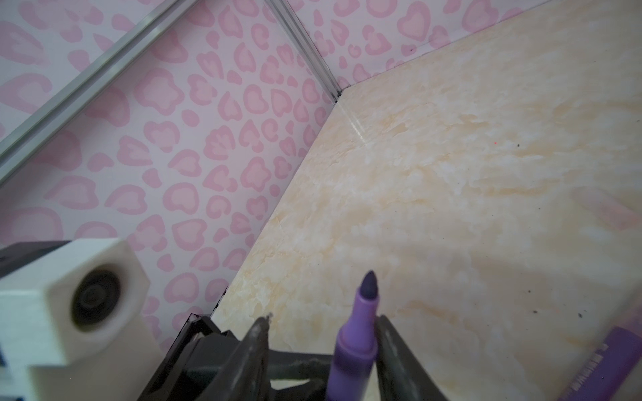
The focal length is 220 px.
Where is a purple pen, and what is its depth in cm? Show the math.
Pixel: (355, 348)
Endpoints: (338, 333), (376, 341)
Apparent size = √((376 - 338)² + (341 - 333)²) = 39 px
Physical size ≈ 1.4 cm
Depth = focal length · physical size / apparent size = 220 · 1.4 / 39 = 7.9 cm
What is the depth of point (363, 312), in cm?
7.9
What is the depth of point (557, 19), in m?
0.329
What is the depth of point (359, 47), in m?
0.610
